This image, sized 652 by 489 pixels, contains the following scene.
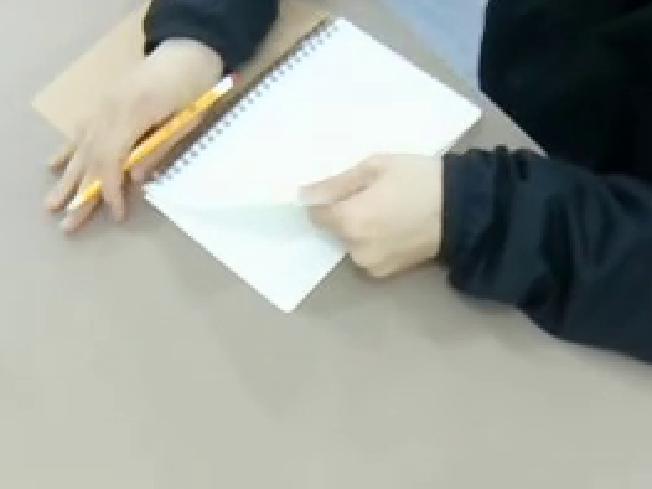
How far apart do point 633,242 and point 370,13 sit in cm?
30.1

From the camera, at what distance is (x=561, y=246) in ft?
1.751

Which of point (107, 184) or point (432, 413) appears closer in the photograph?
point (432, 413)

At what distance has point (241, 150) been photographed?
2.145 ft

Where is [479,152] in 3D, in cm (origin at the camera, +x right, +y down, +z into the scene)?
(9.5, -5.9, 56.3)

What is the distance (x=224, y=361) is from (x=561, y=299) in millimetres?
218

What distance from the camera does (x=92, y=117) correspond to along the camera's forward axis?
63.8 cm

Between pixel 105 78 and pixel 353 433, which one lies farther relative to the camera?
pixel 105 78

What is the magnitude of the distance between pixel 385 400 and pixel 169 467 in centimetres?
14.3

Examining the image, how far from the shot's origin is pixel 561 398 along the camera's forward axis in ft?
1.815

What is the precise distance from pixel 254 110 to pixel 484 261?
8.73 inches

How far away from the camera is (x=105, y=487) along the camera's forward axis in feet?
1.797

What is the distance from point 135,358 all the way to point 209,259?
0.085 metres

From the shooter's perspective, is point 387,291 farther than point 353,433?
Yes

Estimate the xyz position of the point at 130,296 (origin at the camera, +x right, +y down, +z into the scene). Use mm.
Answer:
(-134, 33, 609)

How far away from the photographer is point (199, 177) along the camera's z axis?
2.120 feet

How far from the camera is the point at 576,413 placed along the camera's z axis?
548mm

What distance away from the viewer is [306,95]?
672 millimetres

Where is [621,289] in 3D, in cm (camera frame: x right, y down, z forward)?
(17.6, 2.4, 52.3)

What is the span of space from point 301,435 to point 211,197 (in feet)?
0.607

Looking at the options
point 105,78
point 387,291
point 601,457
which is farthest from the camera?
point 105,78

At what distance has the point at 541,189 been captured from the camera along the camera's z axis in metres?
0.538

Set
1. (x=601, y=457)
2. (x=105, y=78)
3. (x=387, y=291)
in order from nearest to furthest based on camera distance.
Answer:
(x=601, y=457)
(x=387, y=291)
(x=105, y=78)
